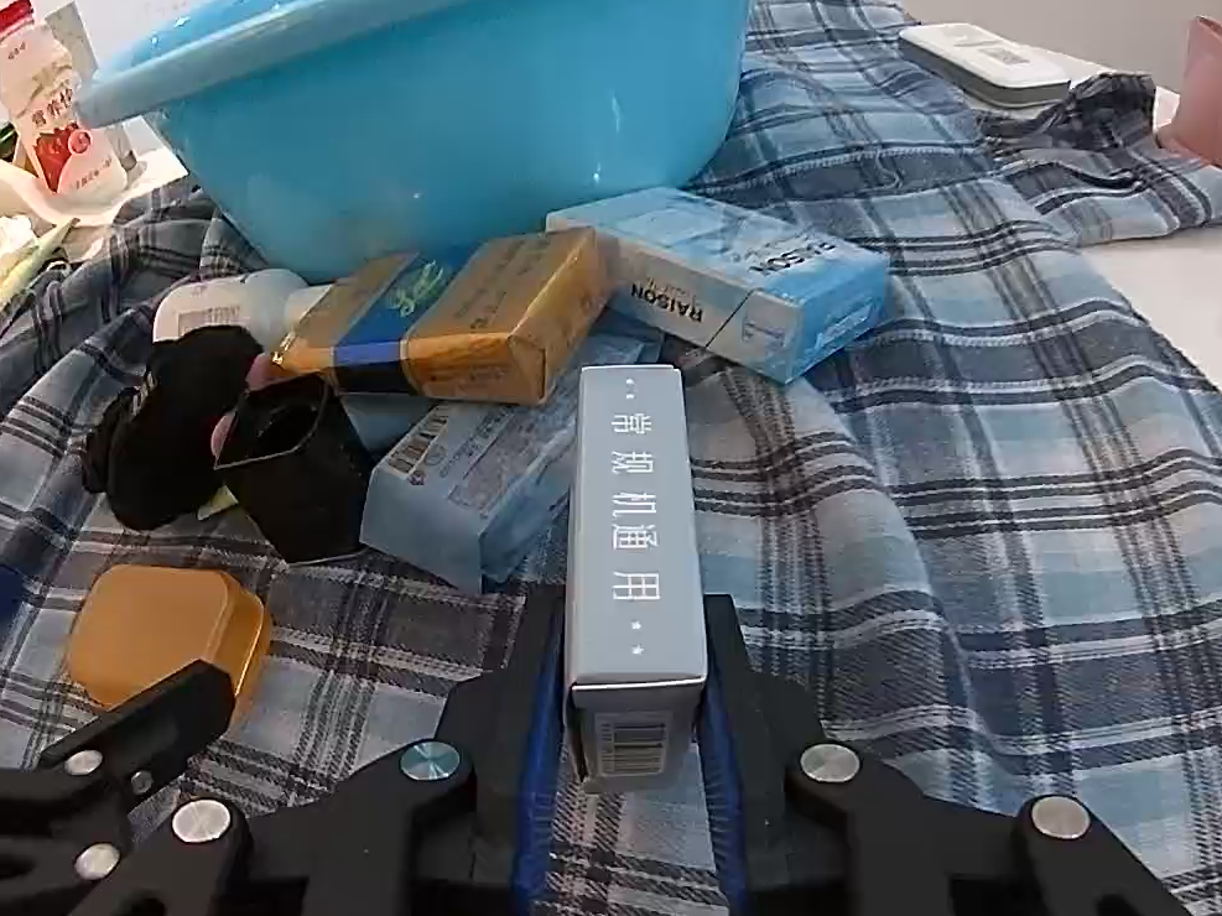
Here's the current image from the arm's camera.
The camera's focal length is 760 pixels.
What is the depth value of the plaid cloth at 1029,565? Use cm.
15.4 cm
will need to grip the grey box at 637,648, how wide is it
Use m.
0.019 m
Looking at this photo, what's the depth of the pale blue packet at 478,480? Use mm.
174 mm
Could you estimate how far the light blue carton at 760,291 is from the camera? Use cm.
18.1 cm
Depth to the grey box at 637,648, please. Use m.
0.096 m
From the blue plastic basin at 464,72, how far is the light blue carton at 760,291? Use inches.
3.8 in
